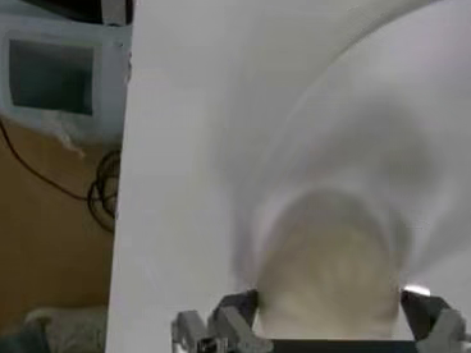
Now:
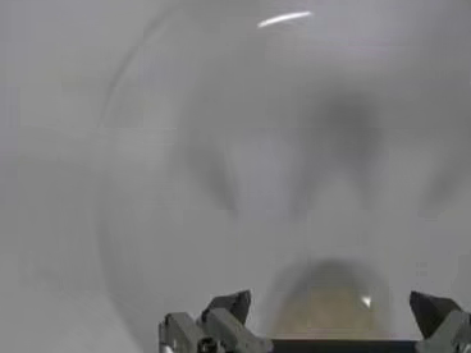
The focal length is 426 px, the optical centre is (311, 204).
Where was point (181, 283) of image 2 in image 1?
out of view
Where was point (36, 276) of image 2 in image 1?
[164, 332]
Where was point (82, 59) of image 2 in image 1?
[223, 100]
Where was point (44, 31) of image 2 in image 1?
[184, 67]
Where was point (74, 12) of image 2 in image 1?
[218, 46]
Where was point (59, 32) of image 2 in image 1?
[200, 69]
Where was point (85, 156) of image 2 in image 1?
[220, 209]
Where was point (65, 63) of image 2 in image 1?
[205, 104]
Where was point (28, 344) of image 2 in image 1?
out of view
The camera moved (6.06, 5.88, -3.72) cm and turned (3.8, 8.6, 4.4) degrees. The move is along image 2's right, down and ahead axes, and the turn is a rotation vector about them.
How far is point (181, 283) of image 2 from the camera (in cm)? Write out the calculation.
Same point in image 1: out of view, so can't triangulate
Depth: about 29.0 cm
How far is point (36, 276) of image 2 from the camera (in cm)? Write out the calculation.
Same point in image 1: (164, 332)
Lens distortion: small
Without the rotation = (164, 332) rotated by (-3.8, -8.6, -4.4) degrees = (96, 388)
Disparity in y = 388 - 276 = 112 px
Pixels from centre = 388 - 204 = 184 px
Depth = (focal length * move down - pixels from centre * move ahead) / disparity = (426 * 5.88 - 184 * (-3.72)) / 112 = (2504.88 - (-684.48)) / 112 = 3189.36 / 112 = 28.5 cm
